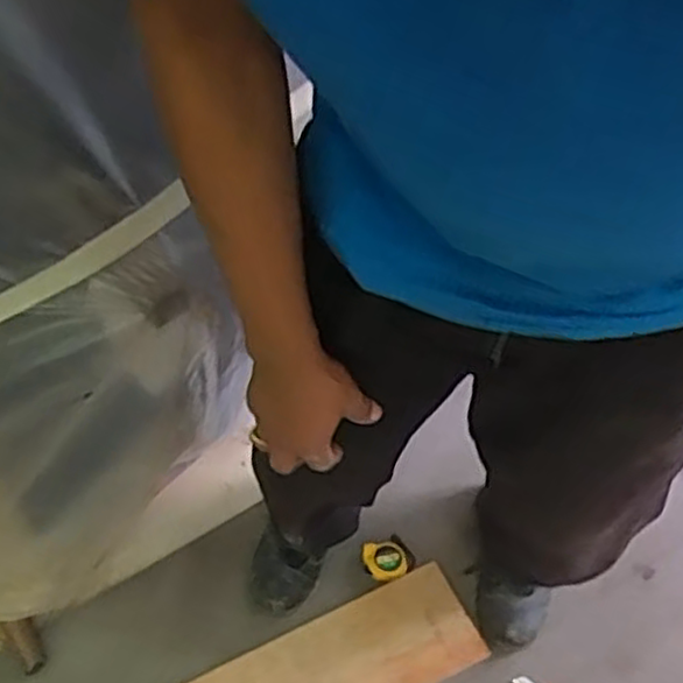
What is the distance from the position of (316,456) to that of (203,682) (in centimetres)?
68.5

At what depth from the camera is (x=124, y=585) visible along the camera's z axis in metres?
1.270

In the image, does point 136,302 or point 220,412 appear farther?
point 220,412

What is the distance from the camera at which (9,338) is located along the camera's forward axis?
2.291 ft

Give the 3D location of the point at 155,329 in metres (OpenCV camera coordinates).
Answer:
(-0.171, -0.010, 0.721)

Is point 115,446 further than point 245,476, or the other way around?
point 245,476

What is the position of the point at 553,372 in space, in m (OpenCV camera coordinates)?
(0.167, 0.029, 0.670)

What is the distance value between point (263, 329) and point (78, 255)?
0.715ft

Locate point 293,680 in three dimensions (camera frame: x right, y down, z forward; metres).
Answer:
(-0.074, 0.528, 1.176)

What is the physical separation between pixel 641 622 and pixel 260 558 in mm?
618

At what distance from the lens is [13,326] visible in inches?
27.14

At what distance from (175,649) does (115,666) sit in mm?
100

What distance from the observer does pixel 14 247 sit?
0.602m

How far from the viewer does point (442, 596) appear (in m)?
1.266

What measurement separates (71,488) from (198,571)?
1.410 ft

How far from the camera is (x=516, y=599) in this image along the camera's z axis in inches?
49.01

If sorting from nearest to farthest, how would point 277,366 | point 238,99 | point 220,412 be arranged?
1. point 238,99
2. point 277,366
3. point 220,412

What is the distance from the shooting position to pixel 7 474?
864 millimetres

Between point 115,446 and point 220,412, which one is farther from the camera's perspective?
point 220,412

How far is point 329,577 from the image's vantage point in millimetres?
1286

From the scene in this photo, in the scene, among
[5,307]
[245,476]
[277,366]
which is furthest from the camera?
[245,476]

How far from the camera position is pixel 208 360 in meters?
0.865

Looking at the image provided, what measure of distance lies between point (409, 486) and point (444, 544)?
0.366 feet
